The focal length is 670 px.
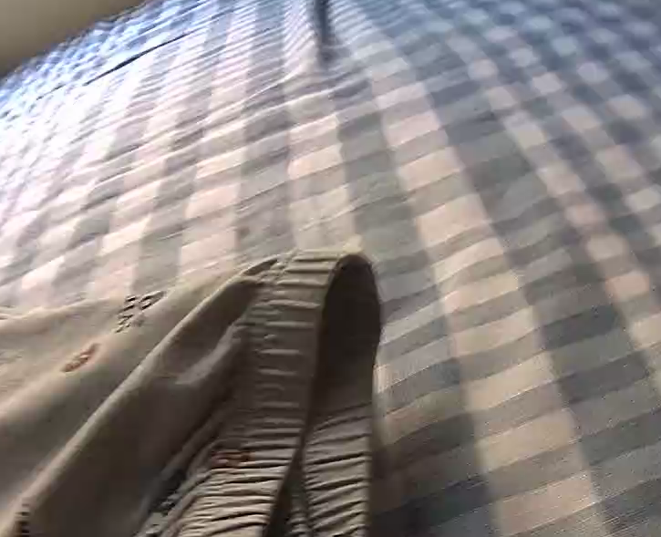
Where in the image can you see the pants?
(26, 423)

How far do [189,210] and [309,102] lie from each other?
0.433ft

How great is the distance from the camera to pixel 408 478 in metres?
0.221

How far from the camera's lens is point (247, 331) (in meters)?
0.193

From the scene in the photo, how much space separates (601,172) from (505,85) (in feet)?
0.416

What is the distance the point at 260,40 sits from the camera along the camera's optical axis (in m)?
0.674

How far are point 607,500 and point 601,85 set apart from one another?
0.944 ft

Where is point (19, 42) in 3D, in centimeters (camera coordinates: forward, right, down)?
(115.5, -58.6, -44.9)

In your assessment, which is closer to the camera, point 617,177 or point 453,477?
point 453,477

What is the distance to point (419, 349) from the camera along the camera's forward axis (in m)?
0.267

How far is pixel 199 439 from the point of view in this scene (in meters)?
0.187

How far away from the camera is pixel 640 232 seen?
0.277m

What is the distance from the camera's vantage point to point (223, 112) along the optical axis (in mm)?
539

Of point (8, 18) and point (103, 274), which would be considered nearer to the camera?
point (103, 274)

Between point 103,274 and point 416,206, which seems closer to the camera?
point 416,206

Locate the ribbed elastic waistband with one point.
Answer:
[318, 387]

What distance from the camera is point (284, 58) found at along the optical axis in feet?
1.962

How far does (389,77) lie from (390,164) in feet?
0.424

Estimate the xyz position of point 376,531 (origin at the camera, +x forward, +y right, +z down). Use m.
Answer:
(0.209, 0.015, 0.085)
